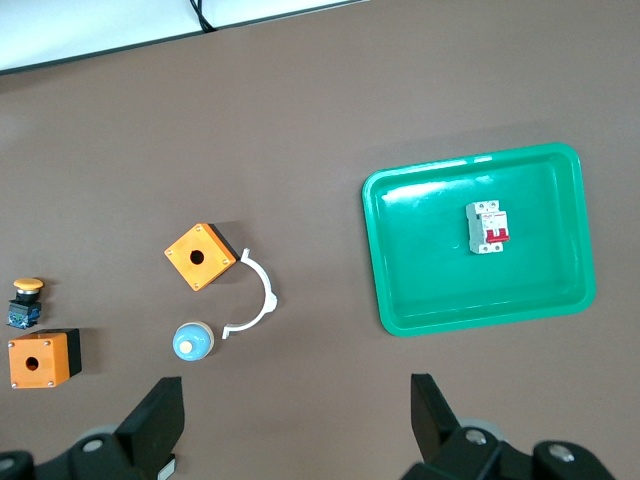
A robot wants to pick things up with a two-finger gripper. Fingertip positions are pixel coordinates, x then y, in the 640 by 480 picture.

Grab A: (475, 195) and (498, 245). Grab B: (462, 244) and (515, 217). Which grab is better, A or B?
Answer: B

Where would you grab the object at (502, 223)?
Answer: [[465, 231], [511, 225]]

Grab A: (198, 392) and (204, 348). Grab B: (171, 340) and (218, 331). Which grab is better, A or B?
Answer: B

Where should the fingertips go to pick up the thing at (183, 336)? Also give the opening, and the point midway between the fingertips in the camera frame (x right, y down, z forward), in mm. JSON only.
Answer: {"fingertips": [[180, 319], [211, 358]], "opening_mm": 81, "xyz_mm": [-209, 162, 640]}

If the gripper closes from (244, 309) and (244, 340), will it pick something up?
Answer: Yes

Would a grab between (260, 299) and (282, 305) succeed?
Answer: Yes

